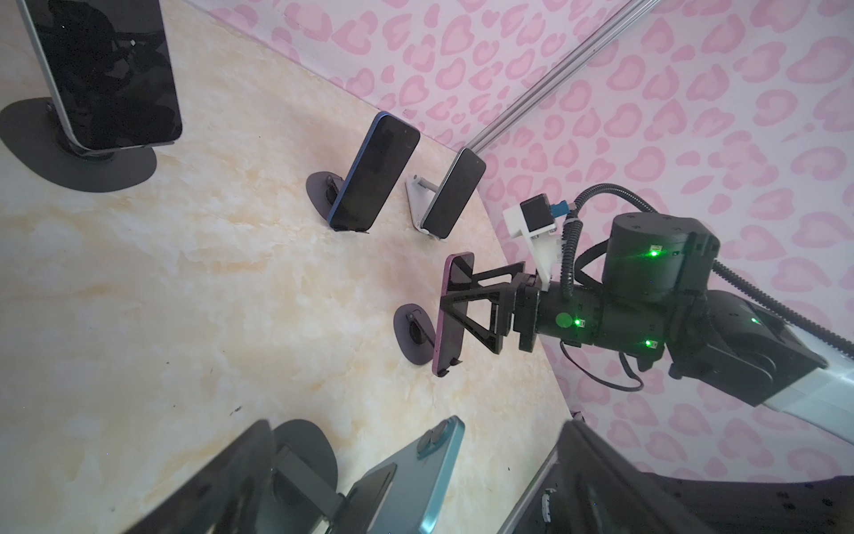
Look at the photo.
At what distance from the camera does the dark round-based phone stand at (412,333) appear?
Answer: 42.3 cm
How far do I need to slide sideways to line up with the dark round-based phone stand at (412,333)?
Answer: 0.1 cm to the left
